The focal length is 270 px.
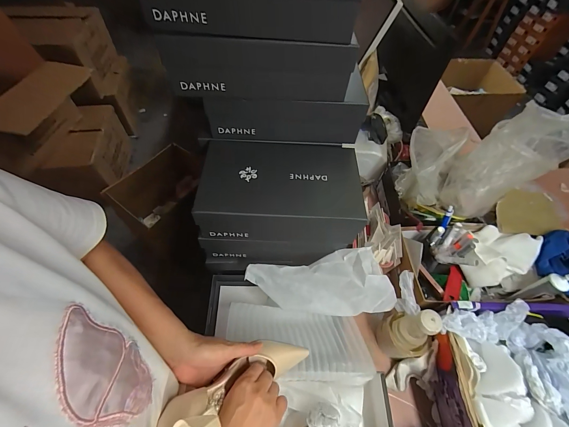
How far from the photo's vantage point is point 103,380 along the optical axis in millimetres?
237

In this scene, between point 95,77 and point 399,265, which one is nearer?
point 399,265

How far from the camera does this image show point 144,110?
1.959m

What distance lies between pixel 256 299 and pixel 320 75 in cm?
50.2

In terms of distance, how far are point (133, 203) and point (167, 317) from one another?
1.236 metres

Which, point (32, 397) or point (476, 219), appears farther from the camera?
point (476, 219)

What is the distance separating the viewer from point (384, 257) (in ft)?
2.110

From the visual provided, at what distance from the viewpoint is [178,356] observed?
1.197 ft

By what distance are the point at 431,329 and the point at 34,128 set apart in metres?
1.735

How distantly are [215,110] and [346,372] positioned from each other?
54.3cm

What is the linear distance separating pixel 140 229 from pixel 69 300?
95.1 cm

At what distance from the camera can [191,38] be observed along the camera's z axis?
395mm

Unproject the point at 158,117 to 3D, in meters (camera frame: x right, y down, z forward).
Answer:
(-0.906, -0.693, 1.943)

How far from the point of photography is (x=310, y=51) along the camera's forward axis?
411mm

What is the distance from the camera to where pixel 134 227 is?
109.1 centimetres

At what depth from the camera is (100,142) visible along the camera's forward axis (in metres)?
1.437

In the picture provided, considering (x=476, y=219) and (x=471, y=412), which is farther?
(x=476, y=219)

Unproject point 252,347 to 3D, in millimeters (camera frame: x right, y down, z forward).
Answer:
(-49, 203, 410)

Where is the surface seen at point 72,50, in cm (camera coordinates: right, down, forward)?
(-101.2, -77.5, 128.7)

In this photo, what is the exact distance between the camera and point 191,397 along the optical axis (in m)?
0.345

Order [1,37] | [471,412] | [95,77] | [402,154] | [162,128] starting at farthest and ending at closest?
1. [162,128]
2. [95,77]
3. [1,37]
4. [402,154]
5. [471,412]

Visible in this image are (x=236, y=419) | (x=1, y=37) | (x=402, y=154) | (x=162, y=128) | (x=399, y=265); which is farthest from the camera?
(x=162, y=128)

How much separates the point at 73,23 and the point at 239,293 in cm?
172.2
